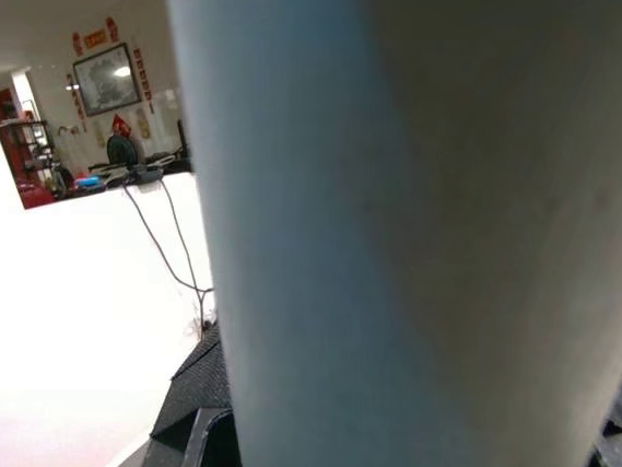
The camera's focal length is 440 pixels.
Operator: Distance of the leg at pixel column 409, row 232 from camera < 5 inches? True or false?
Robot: True
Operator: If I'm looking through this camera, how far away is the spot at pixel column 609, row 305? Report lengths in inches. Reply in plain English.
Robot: It's 2 inches away.
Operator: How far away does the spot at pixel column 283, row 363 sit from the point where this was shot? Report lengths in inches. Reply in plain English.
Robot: About 2 inches.
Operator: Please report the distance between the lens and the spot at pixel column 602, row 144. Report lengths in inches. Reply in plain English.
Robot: That's 2 inches.
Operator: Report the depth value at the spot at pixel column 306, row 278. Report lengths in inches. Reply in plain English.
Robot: Approximately 2 inches.
